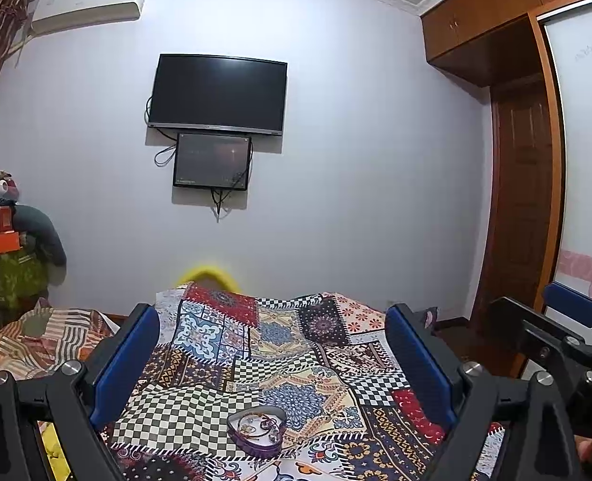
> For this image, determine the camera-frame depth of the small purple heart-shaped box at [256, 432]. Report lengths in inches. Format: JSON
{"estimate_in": 15.6}
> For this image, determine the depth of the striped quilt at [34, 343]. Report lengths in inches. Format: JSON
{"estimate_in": 26.0}
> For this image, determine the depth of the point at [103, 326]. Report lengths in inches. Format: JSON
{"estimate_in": 34.6}
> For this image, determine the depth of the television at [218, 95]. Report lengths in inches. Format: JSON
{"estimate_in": 53.5}
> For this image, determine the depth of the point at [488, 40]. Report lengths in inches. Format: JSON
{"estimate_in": 45.3}
